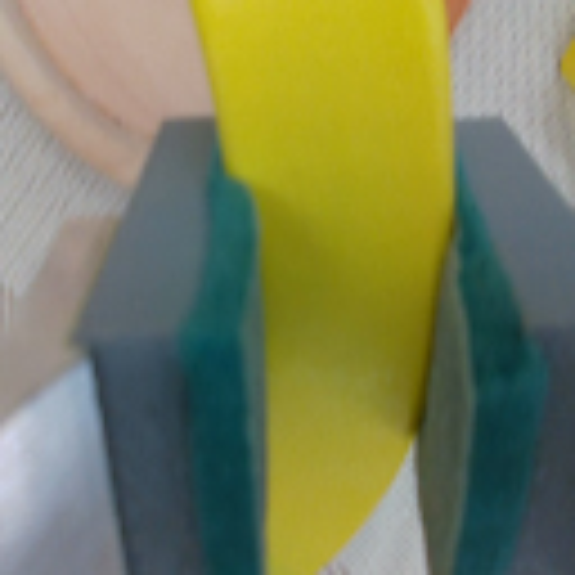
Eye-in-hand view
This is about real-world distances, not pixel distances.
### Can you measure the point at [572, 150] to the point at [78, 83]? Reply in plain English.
In the real scene, the point at [572, 150] and the point at [78, 83] are separated by 14.4 centimetres, point to point.

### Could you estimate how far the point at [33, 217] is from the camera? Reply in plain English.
In camera coordinates, the point at [33, 217] has a depth of 16.0 centimetres.

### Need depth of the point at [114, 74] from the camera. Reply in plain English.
The point at [114, 74] has a depth from the camera of 14.8 centimetres.

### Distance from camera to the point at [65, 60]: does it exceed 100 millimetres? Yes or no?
yes

